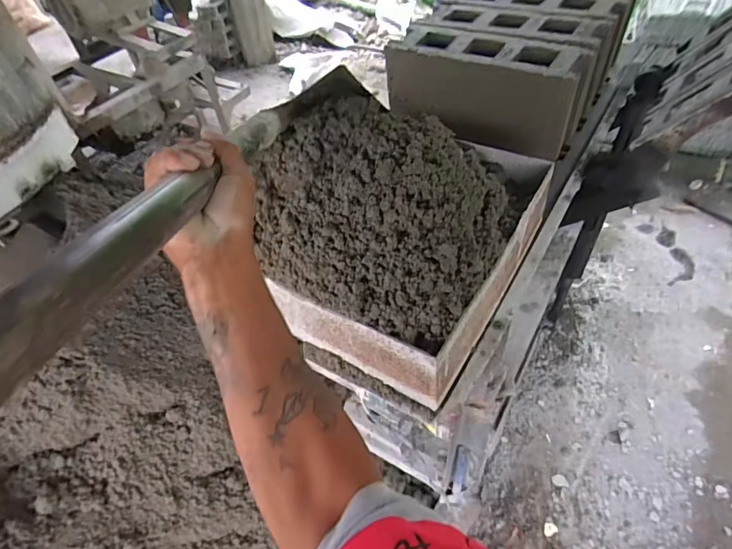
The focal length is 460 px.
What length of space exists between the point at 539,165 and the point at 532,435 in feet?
3.147

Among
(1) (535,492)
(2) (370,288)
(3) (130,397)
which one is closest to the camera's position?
(2) (370,288)

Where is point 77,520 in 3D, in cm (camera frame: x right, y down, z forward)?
(-70.2, 59.8, 111.9)

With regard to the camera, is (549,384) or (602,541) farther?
(549,384)

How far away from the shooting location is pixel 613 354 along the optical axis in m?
1.582

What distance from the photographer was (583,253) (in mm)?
1358

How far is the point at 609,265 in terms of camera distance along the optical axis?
5.966ft

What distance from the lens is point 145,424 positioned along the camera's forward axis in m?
1.201

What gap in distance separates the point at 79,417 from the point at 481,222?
3.601ft

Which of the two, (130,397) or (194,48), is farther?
(194,48)

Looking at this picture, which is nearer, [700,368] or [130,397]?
[130,397]

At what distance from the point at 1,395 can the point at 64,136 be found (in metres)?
1.914

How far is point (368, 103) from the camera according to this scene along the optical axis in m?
0.674

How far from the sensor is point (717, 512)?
1.258 metres

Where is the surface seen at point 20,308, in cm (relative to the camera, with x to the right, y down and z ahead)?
(-14.0, 1.4, 18.7)

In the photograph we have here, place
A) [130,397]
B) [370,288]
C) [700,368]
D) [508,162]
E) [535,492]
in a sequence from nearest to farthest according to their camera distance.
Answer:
[370,288], [508,162], [130,397], [535,492], [700,368]

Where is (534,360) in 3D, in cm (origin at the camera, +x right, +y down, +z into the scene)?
(58.3, 29.7, 159.4)

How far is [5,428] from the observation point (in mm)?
1127

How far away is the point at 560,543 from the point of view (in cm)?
122.6

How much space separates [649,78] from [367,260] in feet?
3.280

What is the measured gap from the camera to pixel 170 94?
244.2cm

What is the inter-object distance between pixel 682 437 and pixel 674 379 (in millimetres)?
187

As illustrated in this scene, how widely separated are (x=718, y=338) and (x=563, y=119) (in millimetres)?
1213
